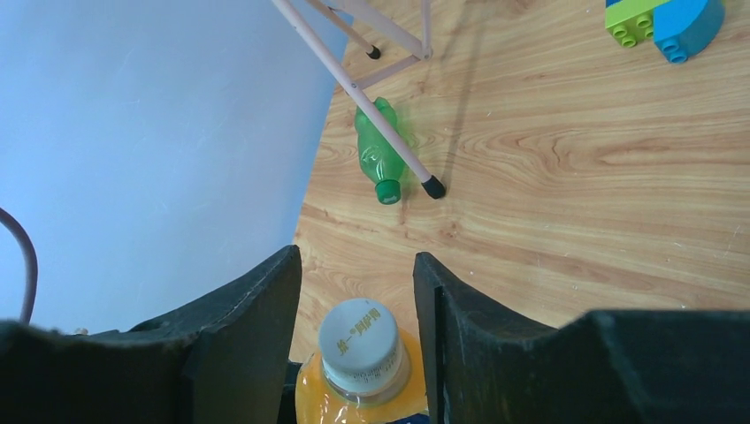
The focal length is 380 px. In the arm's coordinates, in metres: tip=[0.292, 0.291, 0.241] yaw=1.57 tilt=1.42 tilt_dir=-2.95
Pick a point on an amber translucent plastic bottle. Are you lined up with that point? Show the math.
Amber translucent plastic bottle: at (360, 379)
Going straight down, the gripper lands at: (615, 316)
Offset right in the image ≈ 0.002 m
Offset up in the image ≈ -0.045 m
Image right, in the arm's axes = (cos(yaw), sin(yaw)) = (cos(1.57), sin(1.57)) = (0.001, 1.000)
Image up, in the arm's axes = (-sin(yaw), cos(yaw)) = (-1.000, 0.001)
Move = offset right · image right + offset up · image up = 0.002 · (0.001, 1.000) + (-0.045) · (-1.000, 0.001) = (0.045, 0.002) m
Goal = tip + move = (0.292, 0.291) + (0.045, 0.002) = (0.337, 0.293) m
Distance to move = √(0.045² + 0.002²) = 0.045 m
Lined up (within 0.02 m)? 0.045 ≥ 0.02, so no
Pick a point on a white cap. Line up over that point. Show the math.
White cap: at (357, 335)
Going straight down, the gripper lands at: (615, 316)
Offset right in the image ≈ 0.002 m
Offset up in the image ≈ -0.030 m
Image right, in the arm's axes = (cos(yaw), sin(yaw)) = (cos(1.57), sin(1.57)) = (0.001, 1.000)
Image up, in the arm's axes = (-sin(yaw), cos(yaw)) = (-1.000, 0.001)
Move = offset right · image right + offset up · image up = 0.002 · (0.001, 1.000) + (-0.030) · (-1.000, 0.001) = (0.030, 0.002) m
Goal = tip + move = (0.292, 0.291) + (0.030, 0.002) = (0.322, 0.293) m
Distance to move = √(0.030² + 0.002²) = 0.030 m
Already lined up (within 0.02 m)? 0.030 ≥ 0.02, so no
